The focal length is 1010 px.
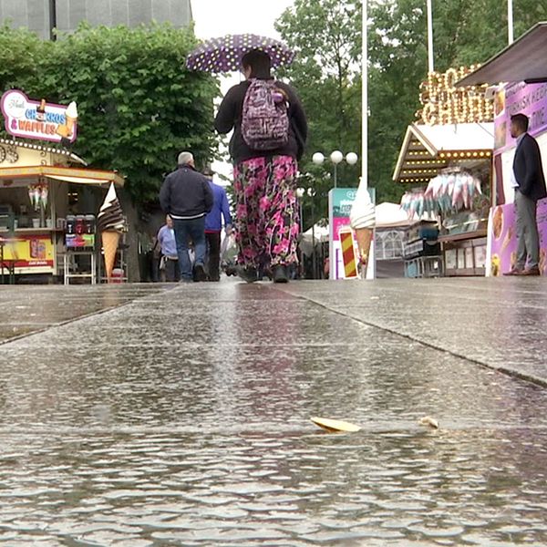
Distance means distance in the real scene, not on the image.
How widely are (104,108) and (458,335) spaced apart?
1167 inches

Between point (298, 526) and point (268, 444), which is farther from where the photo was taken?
point (268, 444)

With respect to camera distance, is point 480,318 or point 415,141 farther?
point 415,141

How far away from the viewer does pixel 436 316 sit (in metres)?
3.62

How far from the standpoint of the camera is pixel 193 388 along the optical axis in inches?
68.1

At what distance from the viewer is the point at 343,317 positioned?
12.1 ft

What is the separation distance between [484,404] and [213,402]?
0.41 meters

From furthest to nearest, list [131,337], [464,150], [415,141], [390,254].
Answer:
[390,254] > [415,141] > [464,150] > [131,337]

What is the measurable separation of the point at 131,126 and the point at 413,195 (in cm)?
1170

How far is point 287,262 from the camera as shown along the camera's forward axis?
26.8 feet

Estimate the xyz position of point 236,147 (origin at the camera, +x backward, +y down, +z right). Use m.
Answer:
(-8.19, -1.02, -0.30)

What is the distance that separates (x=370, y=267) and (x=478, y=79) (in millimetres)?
9144

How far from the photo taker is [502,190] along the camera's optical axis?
15875mm

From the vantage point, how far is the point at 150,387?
1766mm

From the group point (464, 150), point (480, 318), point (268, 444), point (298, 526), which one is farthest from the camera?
point (464, 150)

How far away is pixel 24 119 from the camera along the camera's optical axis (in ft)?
81.6

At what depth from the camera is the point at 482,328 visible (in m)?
3.04

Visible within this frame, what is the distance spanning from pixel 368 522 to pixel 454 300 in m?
4.18

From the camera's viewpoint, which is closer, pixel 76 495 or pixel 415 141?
pixel 76 495

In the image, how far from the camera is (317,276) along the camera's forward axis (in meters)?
42.3

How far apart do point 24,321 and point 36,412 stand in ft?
7.78

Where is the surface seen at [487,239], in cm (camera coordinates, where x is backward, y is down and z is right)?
(-1656, -56, 350)

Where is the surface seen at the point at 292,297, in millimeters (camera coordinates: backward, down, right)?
(-5457, 130, 101)
